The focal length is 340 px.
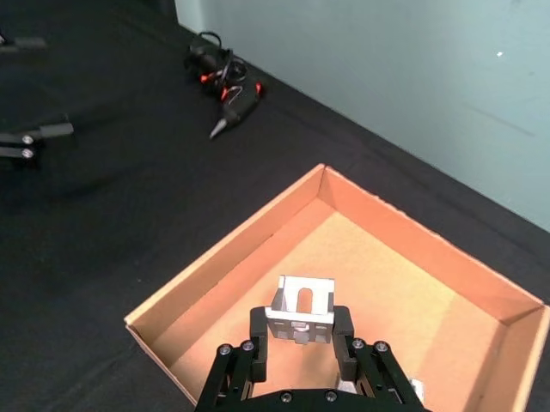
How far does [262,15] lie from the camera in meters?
0.780

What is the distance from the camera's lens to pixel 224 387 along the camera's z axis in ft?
0.402

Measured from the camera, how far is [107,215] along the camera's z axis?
0.954 ft

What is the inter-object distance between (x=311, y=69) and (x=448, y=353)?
0.672 metres

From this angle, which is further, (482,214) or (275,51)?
(275,51)

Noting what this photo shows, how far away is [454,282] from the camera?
27.3 centimetres

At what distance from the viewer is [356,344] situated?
141 mm

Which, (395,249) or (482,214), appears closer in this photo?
(395,249)

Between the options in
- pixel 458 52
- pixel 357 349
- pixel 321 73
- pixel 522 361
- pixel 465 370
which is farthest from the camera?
pixel 321 73

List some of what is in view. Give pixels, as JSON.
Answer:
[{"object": "angle iron", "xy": [300, 300]}]

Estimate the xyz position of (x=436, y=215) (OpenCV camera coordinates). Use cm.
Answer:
(15.9, 0.8, 33.1)

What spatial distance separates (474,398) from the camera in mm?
222

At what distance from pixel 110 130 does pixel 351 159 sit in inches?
10.36

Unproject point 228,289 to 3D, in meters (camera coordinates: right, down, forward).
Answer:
(-0.035, 0.063, 0.255)

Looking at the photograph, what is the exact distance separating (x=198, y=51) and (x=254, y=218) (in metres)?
0.258

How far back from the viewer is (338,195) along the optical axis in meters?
0.308

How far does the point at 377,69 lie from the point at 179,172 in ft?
1.614

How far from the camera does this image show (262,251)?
0.281 metres
